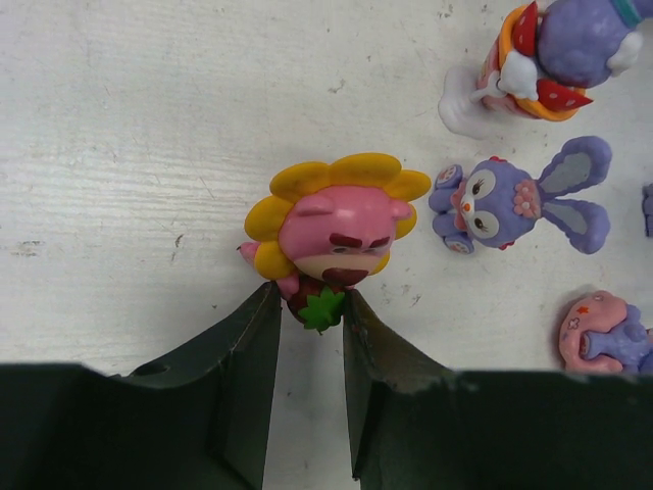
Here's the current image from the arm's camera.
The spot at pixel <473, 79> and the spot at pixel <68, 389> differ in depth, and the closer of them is the spot at pixel <68, 389>.
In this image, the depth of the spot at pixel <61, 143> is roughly 15.0 centimetres.
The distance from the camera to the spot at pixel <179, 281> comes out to 16.3 centimetres.
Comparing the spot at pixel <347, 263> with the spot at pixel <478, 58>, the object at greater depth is the spot at pixel <478, 58>.
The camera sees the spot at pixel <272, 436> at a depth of 17.4 centimetres.
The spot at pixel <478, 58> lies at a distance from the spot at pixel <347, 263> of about 16.4 centimetres.
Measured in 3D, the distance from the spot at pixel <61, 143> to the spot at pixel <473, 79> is 19.5 centimetres.
